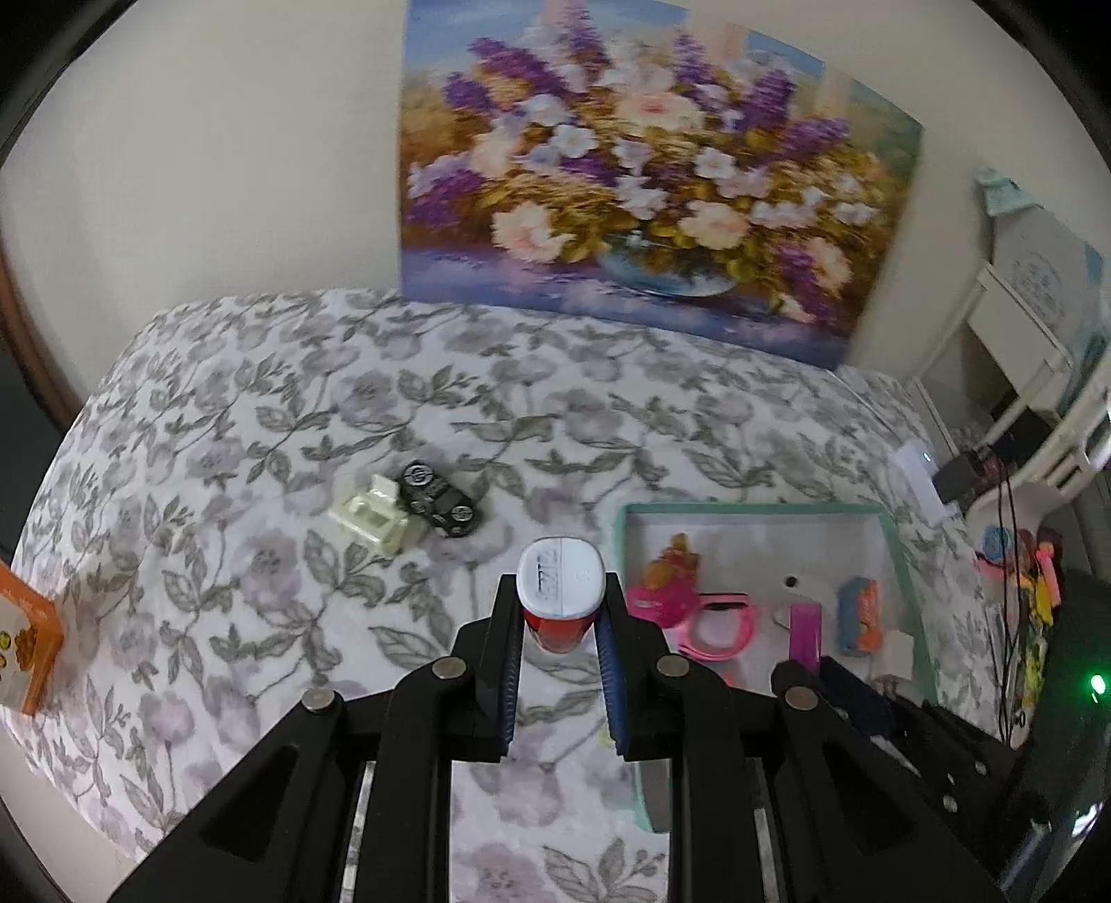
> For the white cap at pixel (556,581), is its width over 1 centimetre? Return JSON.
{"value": true}
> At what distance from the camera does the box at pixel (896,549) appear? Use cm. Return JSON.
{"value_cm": 31.7}
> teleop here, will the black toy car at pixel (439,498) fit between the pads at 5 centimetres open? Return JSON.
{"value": true}
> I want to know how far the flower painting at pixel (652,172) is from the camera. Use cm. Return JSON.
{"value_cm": 35.3}
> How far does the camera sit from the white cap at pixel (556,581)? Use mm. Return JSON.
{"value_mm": 98}
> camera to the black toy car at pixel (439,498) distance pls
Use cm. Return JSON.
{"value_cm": 30.2}
